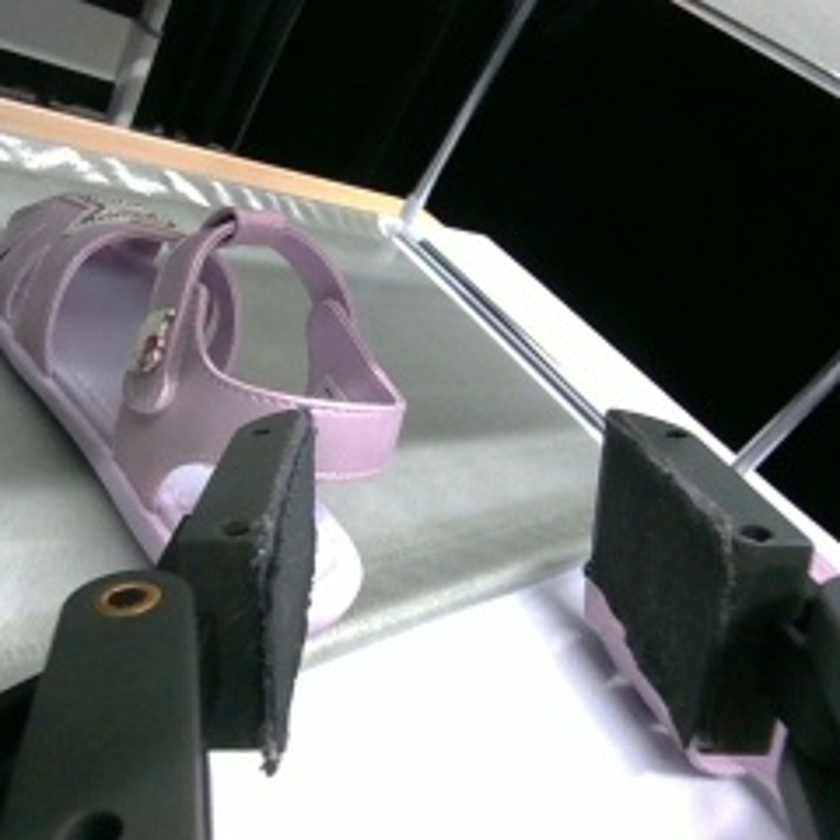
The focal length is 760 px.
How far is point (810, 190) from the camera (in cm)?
106.0
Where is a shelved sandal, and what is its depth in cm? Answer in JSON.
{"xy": [110, 309], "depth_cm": 24.1}
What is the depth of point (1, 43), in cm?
155.0
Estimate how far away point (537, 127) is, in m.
1.378
